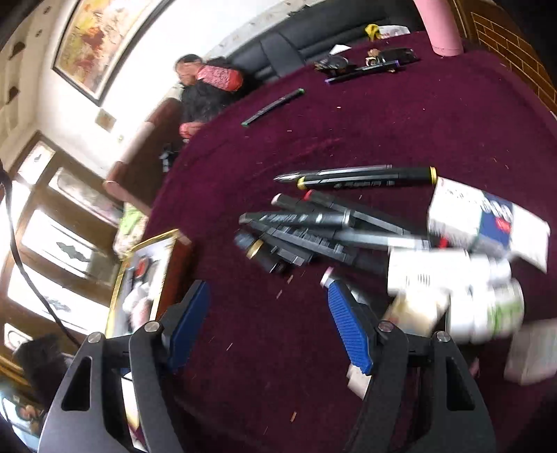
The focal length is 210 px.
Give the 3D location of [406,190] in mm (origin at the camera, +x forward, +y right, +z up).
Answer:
(159, 123, 35)

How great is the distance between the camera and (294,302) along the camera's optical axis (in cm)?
18.1

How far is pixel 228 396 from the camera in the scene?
0.549 ft

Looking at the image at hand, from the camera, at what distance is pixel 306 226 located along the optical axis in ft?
0.634

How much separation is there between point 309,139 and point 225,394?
0.325m

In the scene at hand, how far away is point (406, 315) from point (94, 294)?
3.222 meters

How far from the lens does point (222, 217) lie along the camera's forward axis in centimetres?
31.0

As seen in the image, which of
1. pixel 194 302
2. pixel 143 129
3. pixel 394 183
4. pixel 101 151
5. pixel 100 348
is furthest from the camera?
pixel 101 151

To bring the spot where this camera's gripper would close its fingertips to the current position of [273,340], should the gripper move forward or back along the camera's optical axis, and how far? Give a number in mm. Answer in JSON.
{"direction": "forward", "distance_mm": 45}

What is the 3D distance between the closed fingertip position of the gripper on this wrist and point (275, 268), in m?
0.070

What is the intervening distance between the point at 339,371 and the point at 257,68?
1426mm

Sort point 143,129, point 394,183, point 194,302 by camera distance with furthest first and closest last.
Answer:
point 143,129
point 394,183
point 194,302

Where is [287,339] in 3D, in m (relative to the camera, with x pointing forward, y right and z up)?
(0.167, 0.017, -0.093)

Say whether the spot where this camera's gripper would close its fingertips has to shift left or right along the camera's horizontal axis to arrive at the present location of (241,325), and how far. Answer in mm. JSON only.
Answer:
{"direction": "left", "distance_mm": 28}

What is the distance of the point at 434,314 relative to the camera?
0.081m

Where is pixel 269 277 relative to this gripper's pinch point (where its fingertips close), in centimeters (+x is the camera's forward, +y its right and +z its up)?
(8.1, 0.1, -1.0)

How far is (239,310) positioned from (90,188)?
3.329m

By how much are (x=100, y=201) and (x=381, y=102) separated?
11.094 feet

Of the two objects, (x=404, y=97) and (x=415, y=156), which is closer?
(x=415, y=156)

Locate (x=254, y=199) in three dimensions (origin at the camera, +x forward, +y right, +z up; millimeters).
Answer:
(283, -18, 41)

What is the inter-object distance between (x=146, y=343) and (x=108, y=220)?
10.873 feet

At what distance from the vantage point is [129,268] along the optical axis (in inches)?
15.61

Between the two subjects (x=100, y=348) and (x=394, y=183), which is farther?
(x=394, y=183)

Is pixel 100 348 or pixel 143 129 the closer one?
pixel 100 348

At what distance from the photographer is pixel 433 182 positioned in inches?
5.61

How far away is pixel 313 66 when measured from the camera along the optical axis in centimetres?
38.1

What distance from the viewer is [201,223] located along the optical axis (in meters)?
0.339
